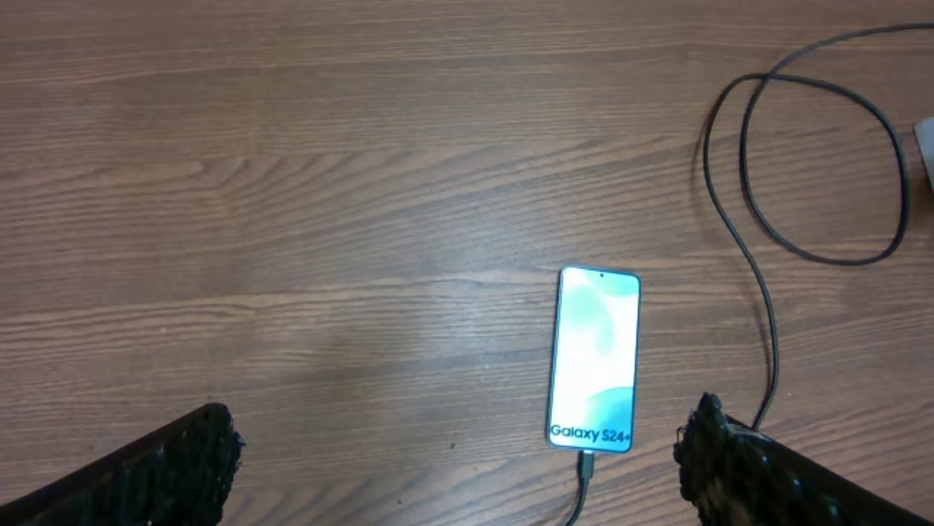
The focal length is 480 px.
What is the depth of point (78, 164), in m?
0.408
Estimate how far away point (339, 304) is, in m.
0.411
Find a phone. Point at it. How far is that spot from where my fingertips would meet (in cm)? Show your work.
Where the fingertips would meet: at (463, 431), depth ≈ 9.5 cm
Phone: at (591, 403), depth ≈ 41.3 cm
Ahead = object depth − fingertip depth = 41.3 − 9.5 = 31.8 cm
Right of the fingertips ≈ 10.9 cm
Down from the fingertips ≈ 8.9 cm
Straight-line distance = √(ahead² + right² + down²) = √(31.8² + 10.9² + 8.9²) = 34.8 cm
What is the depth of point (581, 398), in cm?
41.3
